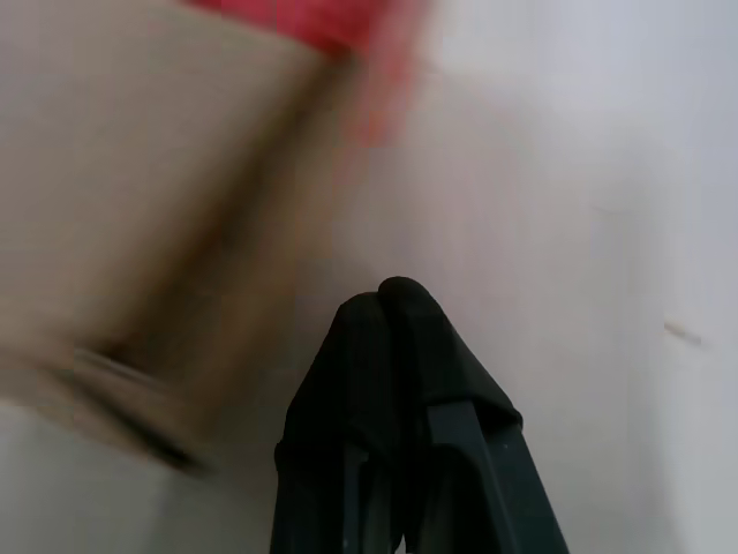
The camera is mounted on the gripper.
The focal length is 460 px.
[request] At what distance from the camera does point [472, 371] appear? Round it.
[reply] Point [472, 371] is at a depth of 0.07 metres.
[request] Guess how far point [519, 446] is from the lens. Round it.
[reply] From where the picture was taken, point [519, 446] is about 0.06 metres away.
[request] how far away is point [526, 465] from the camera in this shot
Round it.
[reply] From the lens, point [526, 465] is about 0.06 metres away.
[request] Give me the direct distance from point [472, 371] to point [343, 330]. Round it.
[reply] The actual distance between point [472, 371] and point [343, 330] is close to 0.02 metres.
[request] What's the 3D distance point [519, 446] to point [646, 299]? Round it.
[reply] In the real scene, point [519, 446] and point [646, 299] are separated by 0.08 metres, point to point.
